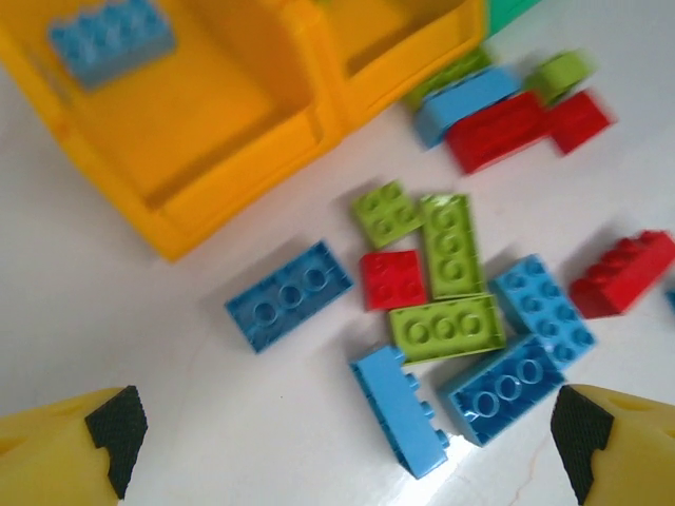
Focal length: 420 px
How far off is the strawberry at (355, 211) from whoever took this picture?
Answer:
I can't answer that: there isn't a strawberry in the photo.
Find any containers and give the pixel.
Answer:
(243, 195)
Give a pixel on any legos, and its distance along the optical axis in centimeters.
Answer:
(448, 248), 25.3cm
